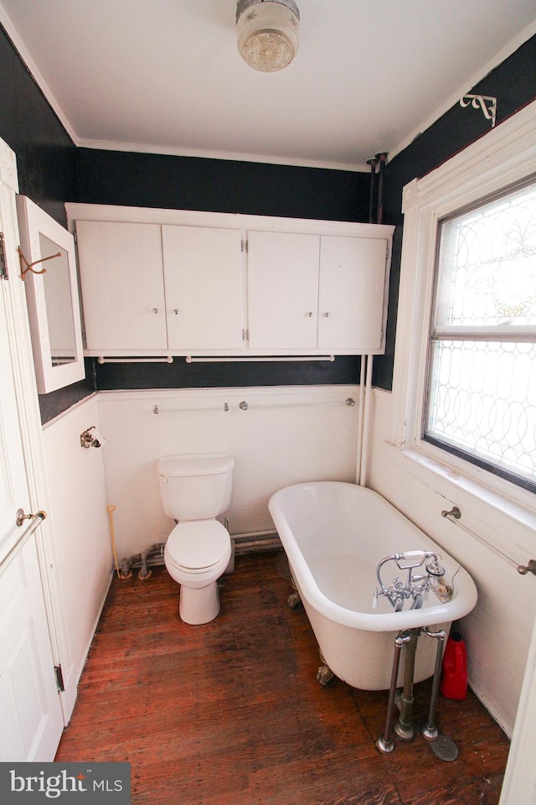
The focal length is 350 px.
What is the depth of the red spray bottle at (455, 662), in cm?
147.1
